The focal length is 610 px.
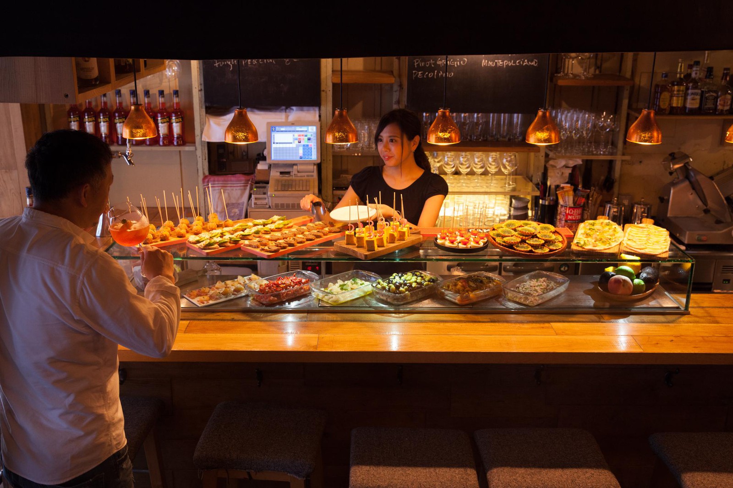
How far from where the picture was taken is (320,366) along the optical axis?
2641mm

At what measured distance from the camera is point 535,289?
2.75 metres

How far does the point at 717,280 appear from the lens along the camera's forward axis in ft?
14.6

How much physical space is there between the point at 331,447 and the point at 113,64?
6.82 feet

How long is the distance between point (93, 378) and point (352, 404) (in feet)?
3.87

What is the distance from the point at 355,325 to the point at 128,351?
0.92 m

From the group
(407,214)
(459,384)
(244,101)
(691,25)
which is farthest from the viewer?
(244,101)

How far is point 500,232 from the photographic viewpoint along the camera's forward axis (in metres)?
2.86

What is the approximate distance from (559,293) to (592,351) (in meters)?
0.42

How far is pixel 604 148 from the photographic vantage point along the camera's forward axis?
4.91 meters

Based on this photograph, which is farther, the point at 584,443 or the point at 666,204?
the point at 666,204

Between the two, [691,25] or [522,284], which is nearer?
[691,25]

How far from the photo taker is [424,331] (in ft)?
8.27

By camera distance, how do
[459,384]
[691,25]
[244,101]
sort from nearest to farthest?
[691,25] < [459,384] < [244,101]

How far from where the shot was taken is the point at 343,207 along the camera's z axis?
336cm

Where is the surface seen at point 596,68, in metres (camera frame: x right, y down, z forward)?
(1.89, -1.45, 5.03)

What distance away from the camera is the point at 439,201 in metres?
3.76

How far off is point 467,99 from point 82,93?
10.2 ft

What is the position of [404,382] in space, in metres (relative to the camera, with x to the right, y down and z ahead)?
(0.16, 0.60, 2.64)

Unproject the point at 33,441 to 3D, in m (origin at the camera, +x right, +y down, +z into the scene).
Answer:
(-1.01, 0.60, 1.84)

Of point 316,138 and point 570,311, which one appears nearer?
point 570,311

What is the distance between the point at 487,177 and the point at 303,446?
343 cm

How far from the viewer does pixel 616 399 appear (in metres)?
2.67
